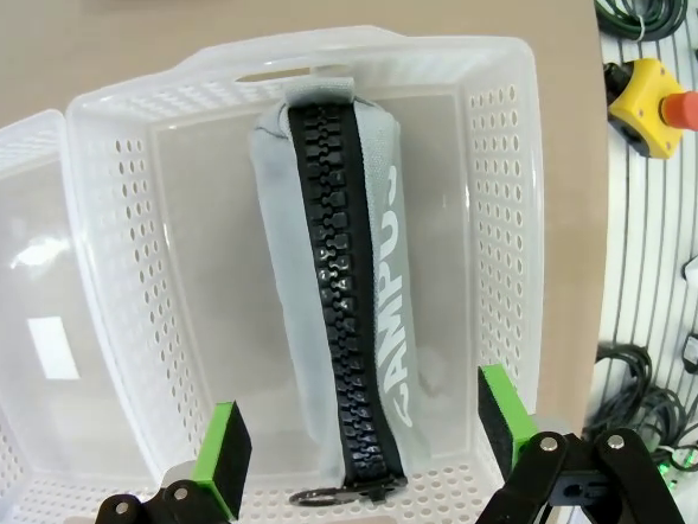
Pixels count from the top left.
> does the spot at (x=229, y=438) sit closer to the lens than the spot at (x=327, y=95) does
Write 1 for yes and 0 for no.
1
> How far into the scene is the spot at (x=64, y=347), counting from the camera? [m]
about 0.264 m
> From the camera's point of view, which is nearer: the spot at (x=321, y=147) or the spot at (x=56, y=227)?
the spot at (x=321, y=147)
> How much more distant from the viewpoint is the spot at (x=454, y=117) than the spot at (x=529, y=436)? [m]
about 0.143 m
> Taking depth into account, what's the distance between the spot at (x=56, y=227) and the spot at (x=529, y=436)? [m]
about 0.290 m
